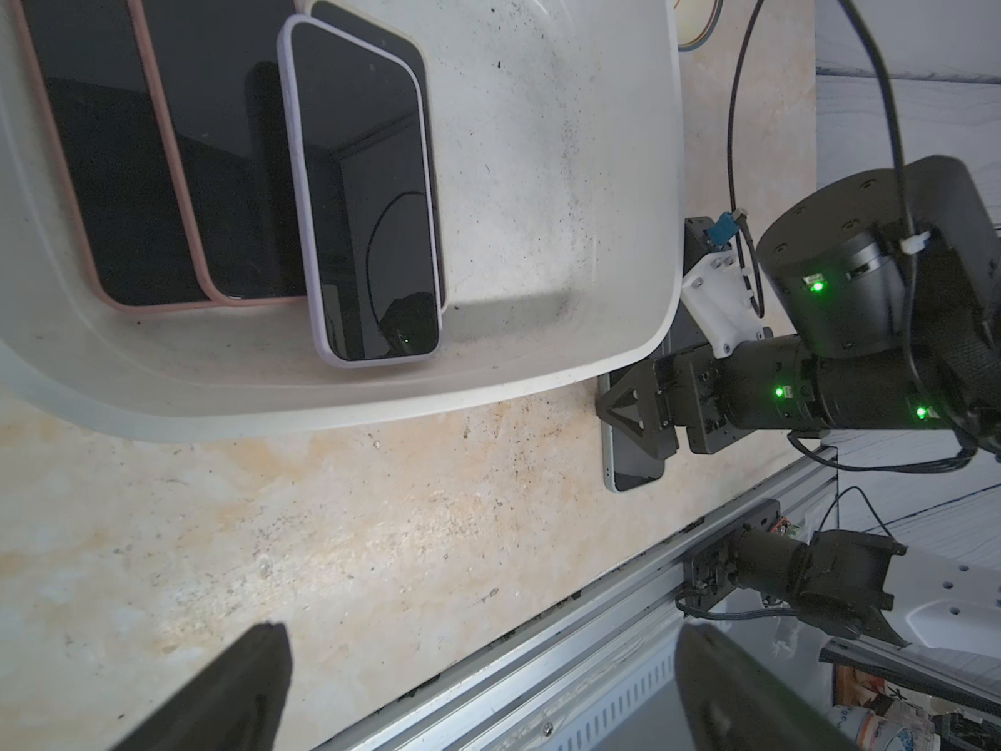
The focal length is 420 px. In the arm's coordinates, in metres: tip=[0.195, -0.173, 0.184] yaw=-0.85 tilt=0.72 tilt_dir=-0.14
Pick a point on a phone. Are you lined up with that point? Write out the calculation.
Phone: pixel (353, 97)
Going straight down, the gripper lands at: (301, 480)
Gap right in the picture: about 0.019 m
Gap up in the picture: about 0.183 m
Picture right, in the arm's axes = (cos(yaw), sin(yaw)) = (cos(-0.85), sin(-0.85)) = (0.660, -0.751)
Picture up, in the arm's axes = (-sin(yaw), cos(yaw)) = (0.751, 0.660)
Move = gap right * picture right + gap up * picture up = 0.019 * (0.660, -0.751) + 0.183 * (0.751, 0.660) = (0.150, 0.107) m
Target = tip + move = (0.195, -0.173) + (0.150, 0.107) = (0.345, -0.066) m
Distance to move = sqrt(0.150^2 + 0.107^2) = 0.184 m
Lined up (within 0.02 m)? 0.184 >= 0.02, so no
